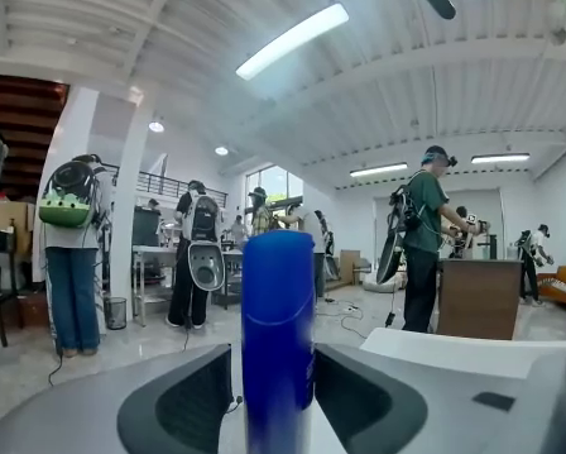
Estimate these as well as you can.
Question: i need the depth for point x=396, y=151
Use feet.
Answer: 11.2ft

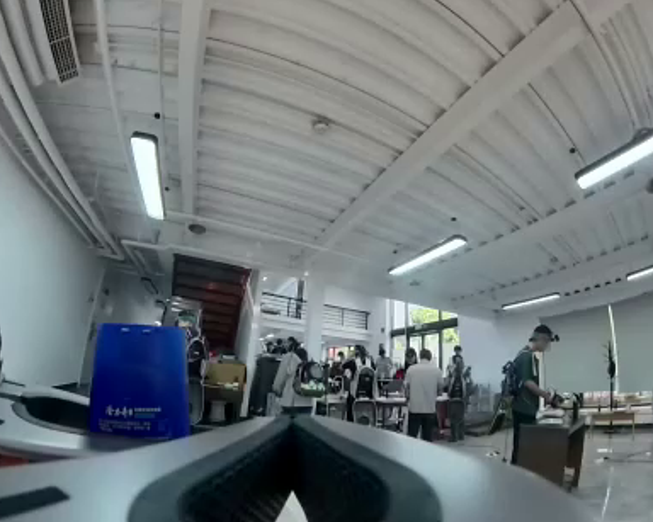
Question: i need the depth for point x=181, y=220
Use feet.
Answer: 9.8ft

